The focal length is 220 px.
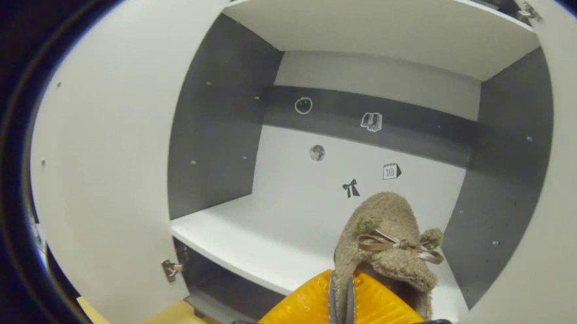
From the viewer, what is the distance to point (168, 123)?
286mm

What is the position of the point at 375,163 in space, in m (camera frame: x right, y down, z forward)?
(0.179, 0.002, 0.410)

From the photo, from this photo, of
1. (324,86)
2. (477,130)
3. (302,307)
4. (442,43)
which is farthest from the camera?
(324,86)

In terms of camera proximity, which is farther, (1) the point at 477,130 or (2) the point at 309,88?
(2) the point at 309,88

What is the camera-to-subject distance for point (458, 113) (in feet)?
1.041

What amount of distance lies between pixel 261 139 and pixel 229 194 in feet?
0.573

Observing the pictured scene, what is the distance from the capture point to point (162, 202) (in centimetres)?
29.6

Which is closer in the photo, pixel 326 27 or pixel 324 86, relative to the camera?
pixel 326 27

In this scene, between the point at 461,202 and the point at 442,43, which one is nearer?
the point at 442,43

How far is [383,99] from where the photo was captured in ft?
1.296

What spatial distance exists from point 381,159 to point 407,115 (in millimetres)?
119

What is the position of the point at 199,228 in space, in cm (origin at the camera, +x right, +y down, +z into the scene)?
(-16.4, 12.3, 33.2)

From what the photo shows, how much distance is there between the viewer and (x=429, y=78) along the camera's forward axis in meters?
0.342

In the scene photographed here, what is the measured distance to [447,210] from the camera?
0.335 m

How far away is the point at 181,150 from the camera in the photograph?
1.071ft

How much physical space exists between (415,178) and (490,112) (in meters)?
0.222

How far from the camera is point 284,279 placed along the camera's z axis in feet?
0.749

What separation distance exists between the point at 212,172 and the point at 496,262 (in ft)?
1.634

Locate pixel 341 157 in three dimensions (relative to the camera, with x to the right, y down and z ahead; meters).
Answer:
(0.113, -0.012, 0.445)

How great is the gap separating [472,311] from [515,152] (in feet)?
0.765

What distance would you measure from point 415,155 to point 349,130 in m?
0.151

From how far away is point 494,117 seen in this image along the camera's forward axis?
0.716 feet

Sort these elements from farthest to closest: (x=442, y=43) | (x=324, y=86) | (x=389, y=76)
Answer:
(x=324, y=86)
(x=389, y=76)
(x=442, y=43)
